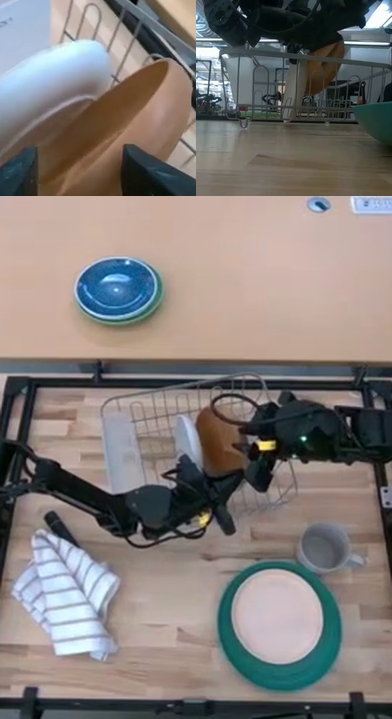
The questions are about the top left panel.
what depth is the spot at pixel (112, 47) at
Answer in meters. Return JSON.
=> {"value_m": 0.508}
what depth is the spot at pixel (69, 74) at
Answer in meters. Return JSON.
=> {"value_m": 0.228}
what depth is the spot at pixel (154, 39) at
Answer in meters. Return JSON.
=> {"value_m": 0.522}
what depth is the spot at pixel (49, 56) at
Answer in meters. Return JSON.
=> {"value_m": 0.227}
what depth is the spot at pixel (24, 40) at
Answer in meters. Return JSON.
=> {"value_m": 0.361}
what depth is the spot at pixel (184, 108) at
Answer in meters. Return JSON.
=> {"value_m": 0.144}
